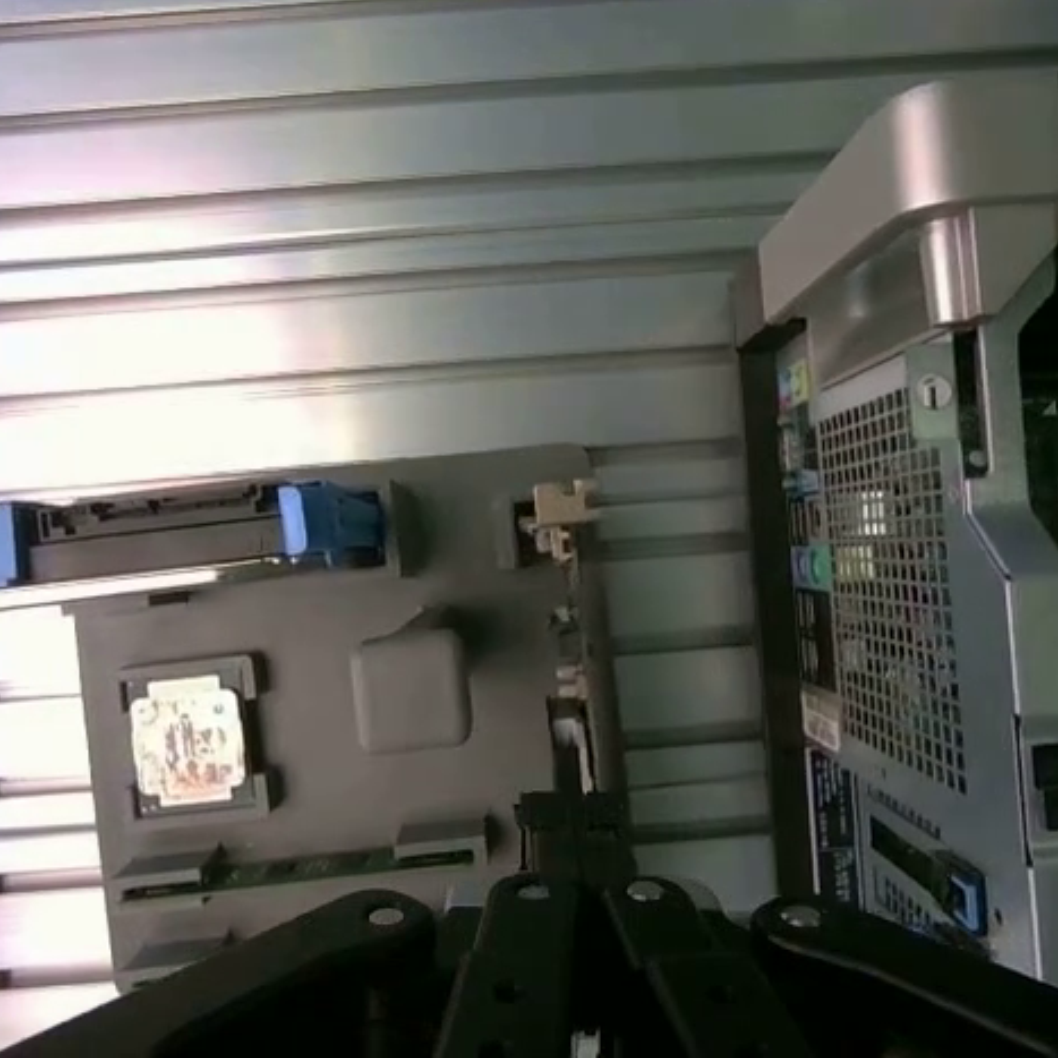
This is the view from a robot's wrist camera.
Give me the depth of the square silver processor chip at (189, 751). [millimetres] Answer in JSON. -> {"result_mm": 347}
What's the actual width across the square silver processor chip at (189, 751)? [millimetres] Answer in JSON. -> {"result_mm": 44}
